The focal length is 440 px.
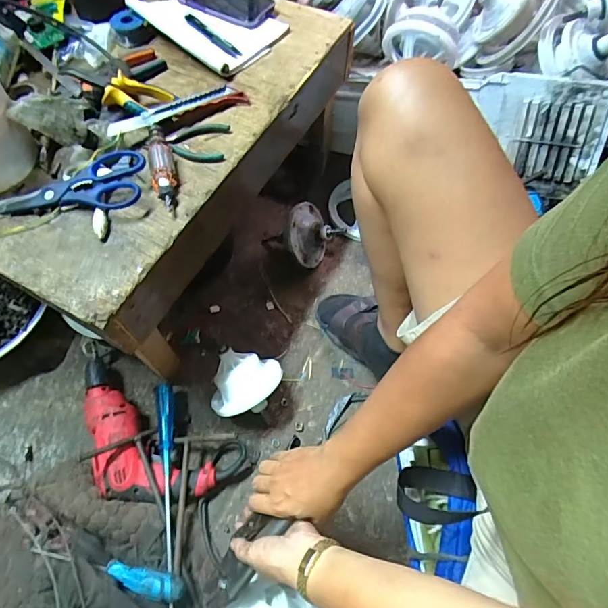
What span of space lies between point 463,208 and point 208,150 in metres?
0.34

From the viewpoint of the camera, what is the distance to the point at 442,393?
0.39 m

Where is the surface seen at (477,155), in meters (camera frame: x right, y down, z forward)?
(0.168, -0.145, 0.426)

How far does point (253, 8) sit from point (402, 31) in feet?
0.92

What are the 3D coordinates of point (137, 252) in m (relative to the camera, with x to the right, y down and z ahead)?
(-0.198, -0.062, 0.508)

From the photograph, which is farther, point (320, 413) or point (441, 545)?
point (320, 413)

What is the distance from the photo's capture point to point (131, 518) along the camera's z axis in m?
0.63

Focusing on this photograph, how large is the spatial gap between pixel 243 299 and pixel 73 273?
0.39 m

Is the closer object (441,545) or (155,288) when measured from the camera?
(441,545)

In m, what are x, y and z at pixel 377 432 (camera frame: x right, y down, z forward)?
(0.070, 0.123, 0.429)

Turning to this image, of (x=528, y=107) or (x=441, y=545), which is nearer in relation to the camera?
(x=441, y=545)

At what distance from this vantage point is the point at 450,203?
1.443 feet

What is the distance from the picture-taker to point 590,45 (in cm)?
78.6

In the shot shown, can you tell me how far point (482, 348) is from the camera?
1.169ft

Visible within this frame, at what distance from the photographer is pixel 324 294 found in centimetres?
85.7

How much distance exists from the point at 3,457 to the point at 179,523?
321 millimetres

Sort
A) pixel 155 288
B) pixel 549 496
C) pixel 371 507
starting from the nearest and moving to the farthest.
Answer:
pixel 549 496
pixel 155 288
pixel 371 507

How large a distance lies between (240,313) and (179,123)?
0.37m

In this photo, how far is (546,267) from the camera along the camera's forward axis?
0.28 m

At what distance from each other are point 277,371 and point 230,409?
102mm

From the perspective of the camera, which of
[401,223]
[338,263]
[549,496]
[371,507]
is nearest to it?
[549,496]

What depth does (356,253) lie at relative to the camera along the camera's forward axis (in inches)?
36.00

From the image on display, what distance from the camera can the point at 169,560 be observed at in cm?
60.9
